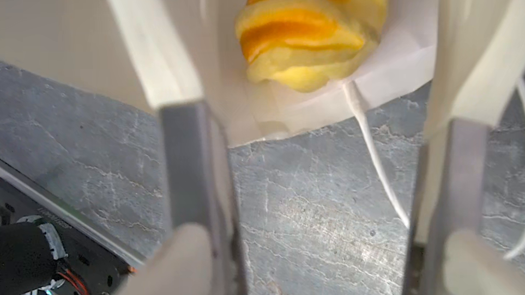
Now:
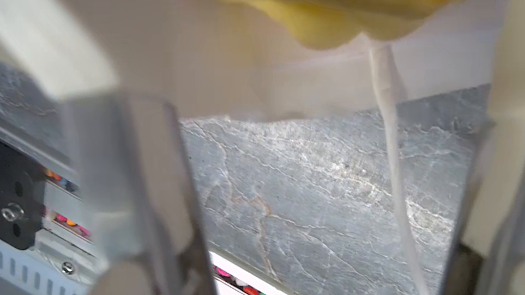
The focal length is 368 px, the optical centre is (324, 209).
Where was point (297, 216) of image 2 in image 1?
out of view
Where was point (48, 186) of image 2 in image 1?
[129, 278]
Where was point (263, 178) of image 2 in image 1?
[275, 266]
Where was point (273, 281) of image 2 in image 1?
out of view
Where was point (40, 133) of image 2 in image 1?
[128, 239]
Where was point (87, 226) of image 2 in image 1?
out of view
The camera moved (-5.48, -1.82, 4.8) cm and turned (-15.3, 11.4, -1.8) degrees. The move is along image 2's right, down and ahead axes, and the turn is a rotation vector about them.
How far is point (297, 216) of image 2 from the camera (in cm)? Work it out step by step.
In image 1: out of view, so can't triangulate
Depth by eye ≈ 21.9 cm
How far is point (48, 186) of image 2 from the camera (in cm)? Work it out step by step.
In image 1: (129, 278)
Lens distortion: small
Corrected for the turn = (129, 278) rotated by (15.3, -11.4, 1.8) degrees = (25, 173)
Shift in x = 25 - 48 = -23 px
Pixels from centre = 25 - 324 = -299 px
Depth = (focal length * move right - pixels from centre * move ahead) / shift = (368 * (-5.48) - (-299) * 4.8) / (-23) = (-2016.64 - (-1435.2)) / (-23) = -581.44 / (-23) = 25.3 cm
